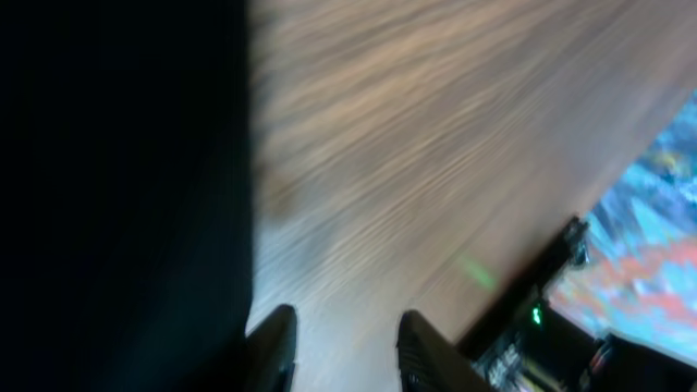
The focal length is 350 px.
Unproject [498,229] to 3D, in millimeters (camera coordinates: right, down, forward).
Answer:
(100, 22, 237)

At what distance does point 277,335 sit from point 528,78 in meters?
0.140

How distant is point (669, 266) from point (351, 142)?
3.493ft

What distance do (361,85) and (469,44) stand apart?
0.145 ft

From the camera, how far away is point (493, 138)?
156 mm

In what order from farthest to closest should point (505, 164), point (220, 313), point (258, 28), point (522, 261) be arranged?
point (522, 261) > point (505, 164) > point (220, 313) > point (258, 28)

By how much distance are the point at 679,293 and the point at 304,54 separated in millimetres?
1146

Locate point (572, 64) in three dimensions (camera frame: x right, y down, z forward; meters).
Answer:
(0.109, -0.065, 0.172)

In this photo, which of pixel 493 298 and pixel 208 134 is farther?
pixel 493 298

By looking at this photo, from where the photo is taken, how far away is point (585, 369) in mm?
312

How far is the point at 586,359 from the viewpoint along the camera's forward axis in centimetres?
31.9

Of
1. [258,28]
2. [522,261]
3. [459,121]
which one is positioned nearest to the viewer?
[258,28]

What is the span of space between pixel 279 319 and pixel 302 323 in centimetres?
5.4

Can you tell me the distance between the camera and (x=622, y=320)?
97.5 cm

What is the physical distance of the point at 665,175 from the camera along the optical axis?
73.9 cm

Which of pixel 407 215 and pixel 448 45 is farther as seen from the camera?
pixel 407 215

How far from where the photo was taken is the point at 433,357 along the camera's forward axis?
65 millimetres

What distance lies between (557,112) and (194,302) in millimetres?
199

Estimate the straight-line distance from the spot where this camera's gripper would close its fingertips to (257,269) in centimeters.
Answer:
2.8

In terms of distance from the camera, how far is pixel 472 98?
4.97 inches

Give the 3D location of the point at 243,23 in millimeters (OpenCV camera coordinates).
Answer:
(-19, -31, 63)

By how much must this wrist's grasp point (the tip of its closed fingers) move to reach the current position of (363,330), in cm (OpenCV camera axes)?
(0.8, 3.2, 7.9)

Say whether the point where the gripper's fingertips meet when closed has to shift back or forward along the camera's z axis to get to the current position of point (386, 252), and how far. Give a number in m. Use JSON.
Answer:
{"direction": "forward", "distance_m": 0.050}

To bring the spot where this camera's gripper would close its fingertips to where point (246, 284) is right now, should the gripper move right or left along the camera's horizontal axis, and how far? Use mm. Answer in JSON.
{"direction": "left", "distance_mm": 28}

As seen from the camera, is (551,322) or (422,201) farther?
(551,322)

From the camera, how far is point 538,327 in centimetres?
35.2

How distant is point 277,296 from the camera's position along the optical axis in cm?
11.2
